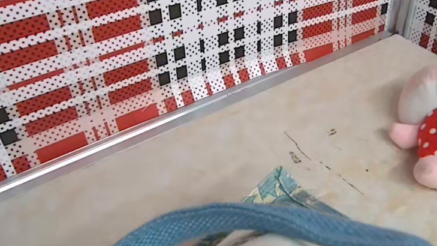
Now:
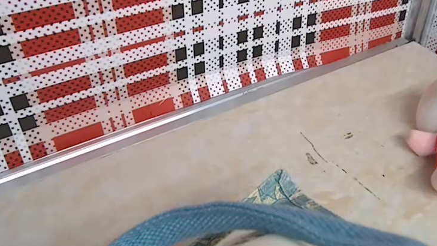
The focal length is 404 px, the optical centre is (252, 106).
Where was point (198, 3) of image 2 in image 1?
[176, 7]
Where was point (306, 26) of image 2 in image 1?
[288, 25]
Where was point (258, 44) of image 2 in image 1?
[239, 45]
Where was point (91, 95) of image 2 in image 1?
[72, 105]
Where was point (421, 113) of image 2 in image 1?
[403, 105]
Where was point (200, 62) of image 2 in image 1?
[182, 66]
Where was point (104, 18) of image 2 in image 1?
[80, 28]
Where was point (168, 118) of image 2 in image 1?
[151, 124]
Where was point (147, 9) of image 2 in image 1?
[123, 16]
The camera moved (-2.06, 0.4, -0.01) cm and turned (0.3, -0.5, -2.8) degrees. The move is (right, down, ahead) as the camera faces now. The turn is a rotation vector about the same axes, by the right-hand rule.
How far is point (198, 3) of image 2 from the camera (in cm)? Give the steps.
Match in image 1: (176, 7)
Lens distortion: small, but non-square pixels can throw off triangulation
Depth by eye ≈ 58.8 cm
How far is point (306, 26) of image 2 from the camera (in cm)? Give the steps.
Match in image 1: (288, 25)
Lens distortion: small, but non-square pixels can throw off triangulation
Depth by eye ≈ 72.5 cm
